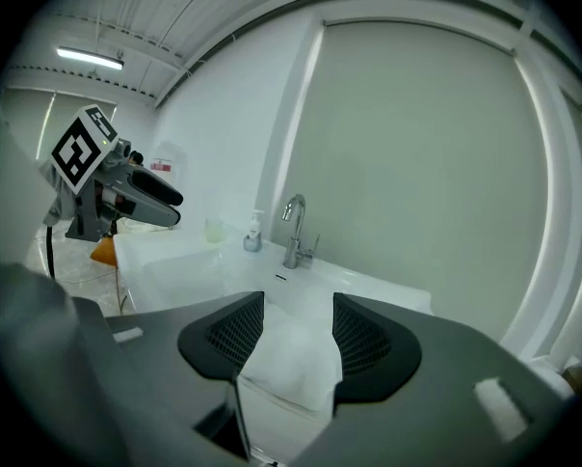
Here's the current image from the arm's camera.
The spot at pixel column 226, row 112 or the spot at pixel column 420, row 147: which one is farther away from the camera?
The spot at pixel column 226, row 112 is deeper.
Estimate the camera's range to the spot at pixel column 364, row 124. Give it in centimetres.
50.1 cm.
How far away does the spot at pixel column 269, row 168 sit from the point where this was shot? Give it in centimetres.
63.2 cm.
Could you check which is nearer to the camera, the spot at pixel column 362, row 196 or the spot at pixel column 217, row 308?
Should be the spot at pixel column 217, row 308.
What's the spatial distance between the spot at pixel column 420, row 147 and the spot at pixel column 217, row 308? Give it in centimetres.
Approximately 76.4 cm.
Not the pixel distance, the real one: how far is the spot at pixel column 364, row 124 from the spot at pixel column 226, row 112? Give it in centimetres.
approx 83.6 cm
I need to know if the spot at pixel column 427, row 168 is closer than 100 cm to the camera. Reply YES or NO.
YES
